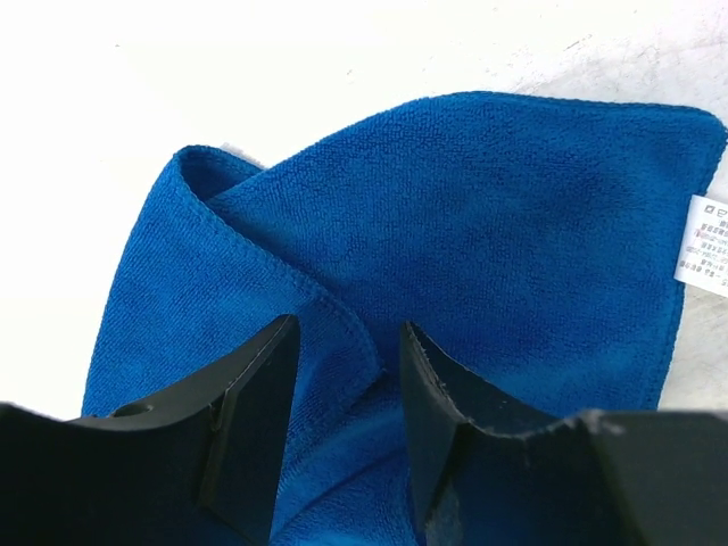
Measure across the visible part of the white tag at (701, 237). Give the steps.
True span ≈ 2.8 cm
Edges: (701, 196), (701, 288)
Apparent span = 288 - 196 = 92 px
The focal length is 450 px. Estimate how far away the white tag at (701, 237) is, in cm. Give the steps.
Distance = focal length · true span / apparent span = 450 · 2.8 / 92 = 13.7 cm
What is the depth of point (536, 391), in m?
0.152
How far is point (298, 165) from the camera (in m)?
0.134
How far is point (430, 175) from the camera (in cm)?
13.5
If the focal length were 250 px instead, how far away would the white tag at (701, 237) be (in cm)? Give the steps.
Distance = focal length · true span / apparent span = 250 · 2.8 / 92 = 7.6 cm
